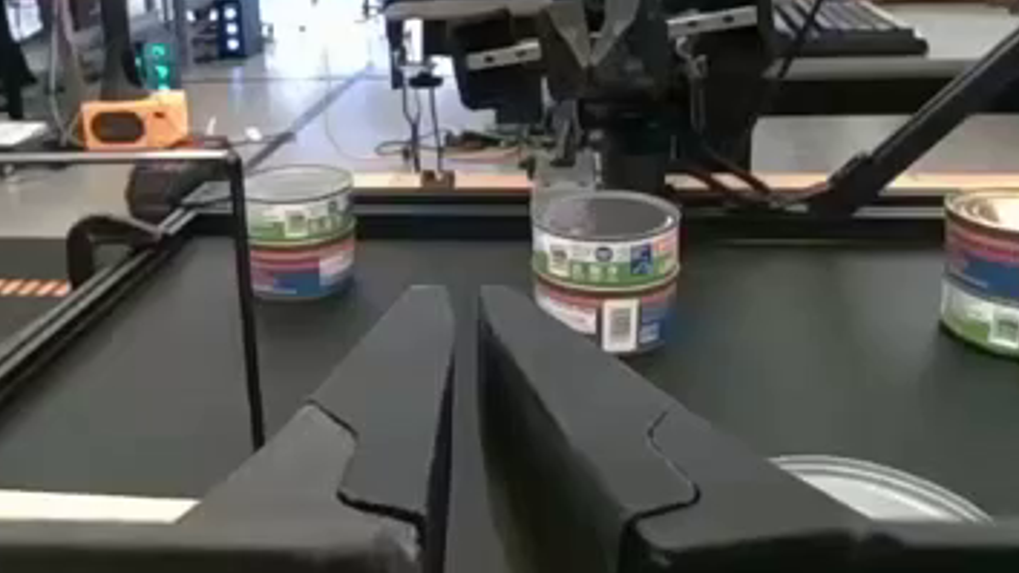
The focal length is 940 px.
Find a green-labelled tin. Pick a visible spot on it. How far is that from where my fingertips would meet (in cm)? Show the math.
Where the fingertips would meet: at (460, 344), depth ≈ 11.0 cm
Green-labelled tin: at (605, 231), depth ≈ 52.6 cm
Ahead = object depth - fingertip depth = 52.6 - 11.0 = 41.6 cm
Right of the fingertips ≈ 12.1 cm
Down from the fingertips ≈ 1.0 cm
Straight-line distance = √(ahead² + right² + down²) = √(41.6² + 12.1² + 1.0²) = 43.3 cm
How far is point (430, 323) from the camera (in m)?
0.094
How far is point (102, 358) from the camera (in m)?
0.573
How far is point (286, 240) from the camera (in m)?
0.621
